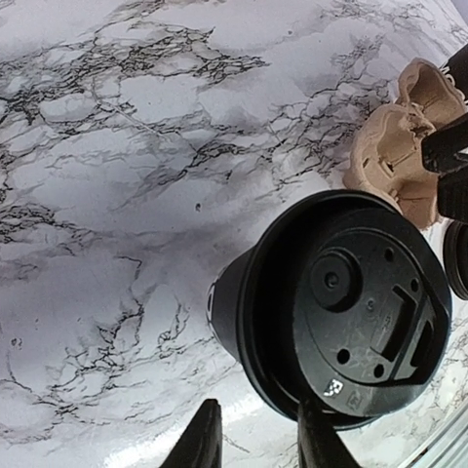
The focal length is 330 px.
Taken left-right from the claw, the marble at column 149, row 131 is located 0.073 metres to the left.
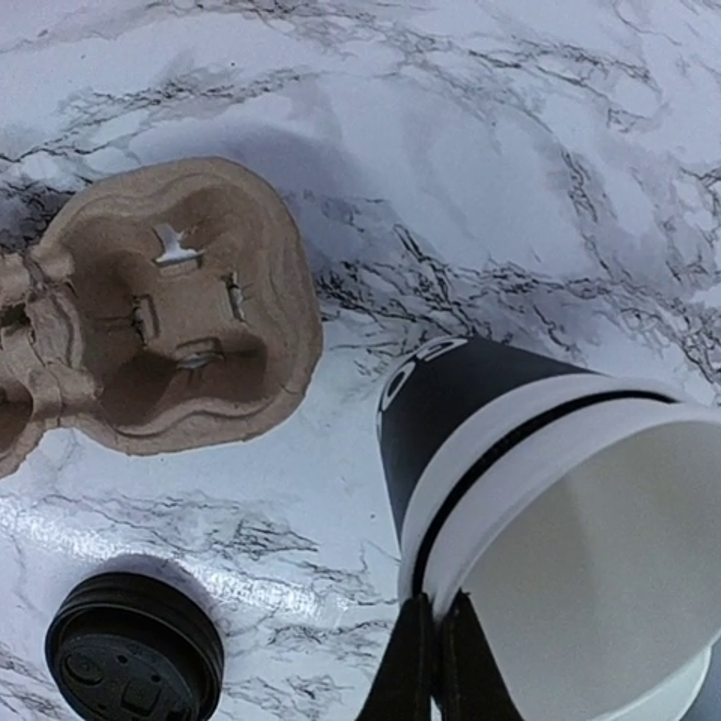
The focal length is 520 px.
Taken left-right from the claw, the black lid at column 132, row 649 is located 0.127 metres to the left.
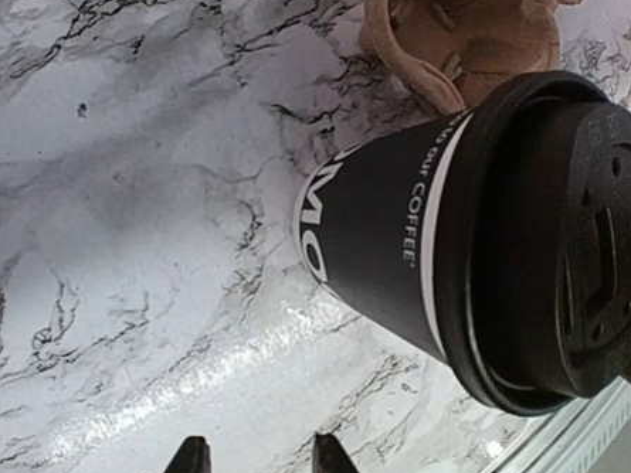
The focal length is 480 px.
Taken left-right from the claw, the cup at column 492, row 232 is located 0.046 metres to the right.
